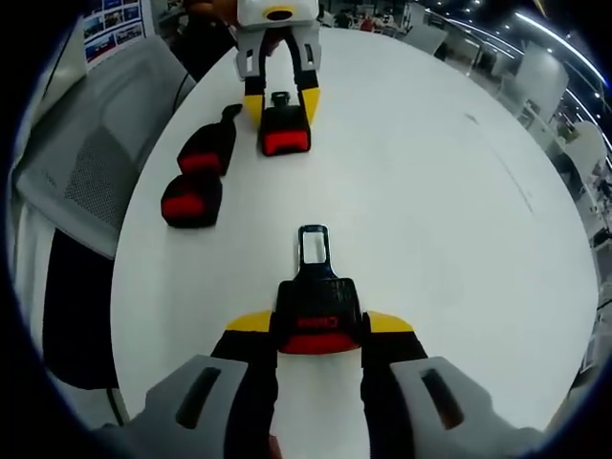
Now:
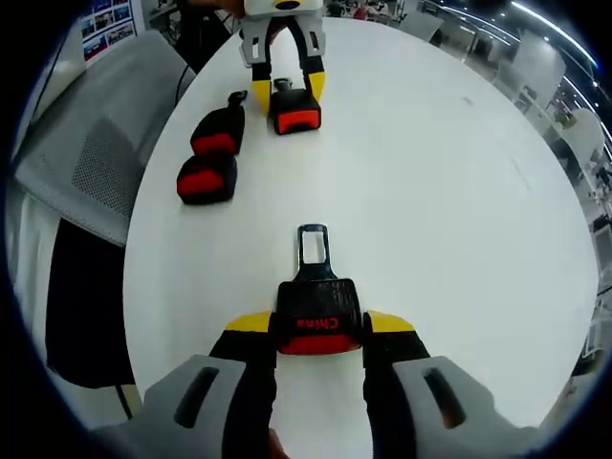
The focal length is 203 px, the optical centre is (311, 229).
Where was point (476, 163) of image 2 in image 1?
[477, 184]
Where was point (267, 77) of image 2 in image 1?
[260, 92]
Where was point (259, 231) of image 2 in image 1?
[241, 259]
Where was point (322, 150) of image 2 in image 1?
[312, 172]
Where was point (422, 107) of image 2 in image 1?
[422, 124]
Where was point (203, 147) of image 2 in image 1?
[189, 166]
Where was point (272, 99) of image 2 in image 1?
[264, 116]
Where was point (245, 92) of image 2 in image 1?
[239, 105]
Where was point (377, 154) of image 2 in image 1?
[370, 177]
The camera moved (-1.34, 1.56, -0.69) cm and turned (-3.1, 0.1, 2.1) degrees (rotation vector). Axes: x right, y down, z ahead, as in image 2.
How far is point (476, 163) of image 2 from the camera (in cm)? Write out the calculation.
Match in image 1: (477, 184)
Lens distortion: too large to triangulate
Depth by eye ≈ 22.9 cm
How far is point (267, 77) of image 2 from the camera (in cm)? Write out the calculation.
Match in image 1: (260, 92)
Lens distortion: too large to triangulate
Depth by eye ≈ 18.3 cm
